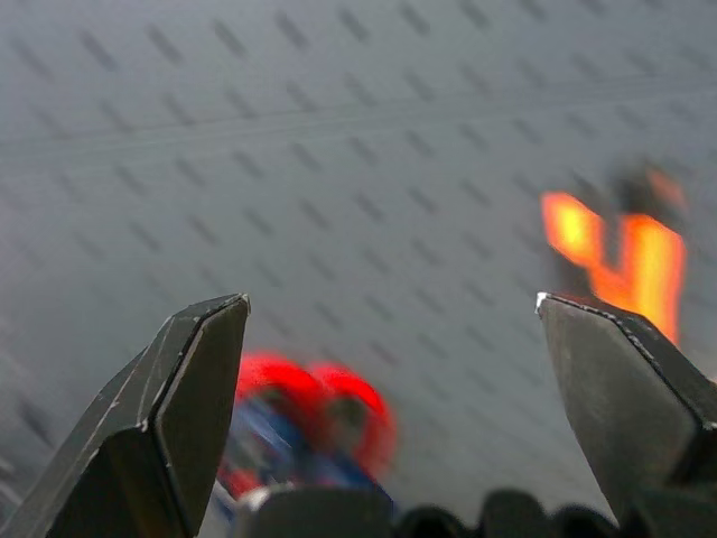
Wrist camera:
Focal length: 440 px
the scissors seen at (270,435) depth estimate (metres) ... 0.193
the surface at (412,164) depth estimate (metres) ... 0.183
the surface at (566,142) depth estimate (metres) ... 0.184
